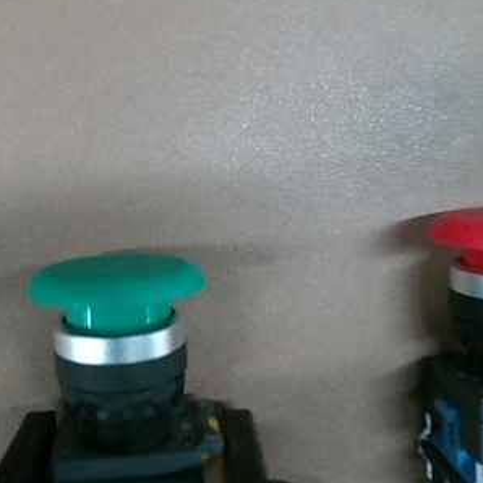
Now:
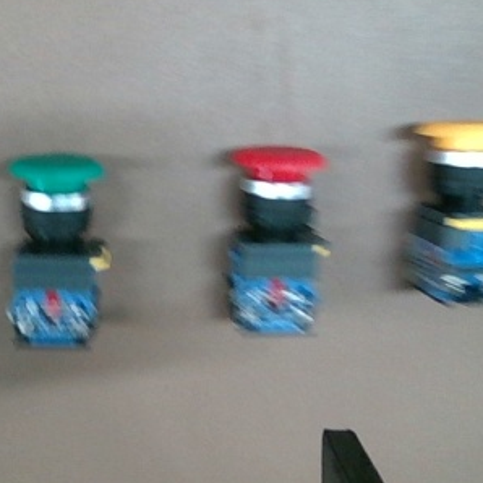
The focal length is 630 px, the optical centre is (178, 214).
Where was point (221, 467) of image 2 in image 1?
out of view
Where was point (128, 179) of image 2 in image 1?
[244, 284]
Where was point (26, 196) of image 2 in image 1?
[66, 343]
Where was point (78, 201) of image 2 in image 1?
[162, 339]
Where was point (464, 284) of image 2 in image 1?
out of view
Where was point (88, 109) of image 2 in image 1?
[162, 171]
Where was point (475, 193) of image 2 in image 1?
out of view
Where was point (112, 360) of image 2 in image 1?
out of view
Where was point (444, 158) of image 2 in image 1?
out of view
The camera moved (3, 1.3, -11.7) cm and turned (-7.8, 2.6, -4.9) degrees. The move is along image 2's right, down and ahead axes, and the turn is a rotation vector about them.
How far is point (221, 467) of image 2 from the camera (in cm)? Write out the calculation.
In image 1: out of view, so can't triangulate
Depth by eye ≈ 30.8 cm
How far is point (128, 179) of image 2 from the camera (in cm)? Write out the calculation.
In image 1: (244, 284)
Lens distortion: small
With the camera's turn undone = (244, 284) rotated by (7.8, -2.6, 4.9) degrees = (212, 202)
Disparity in x = 212 - 128 = 84 px
Pixels from centre = 212 - 178 = 34 px
Depth = (focal length * move right - pixels from centre * move ahead) / disparity = (630 * 3 - 34 * (-11.7)) / 84 = (1890 - (-397.8)) / 84 = 2287.8 / 84 = 27.2 cm
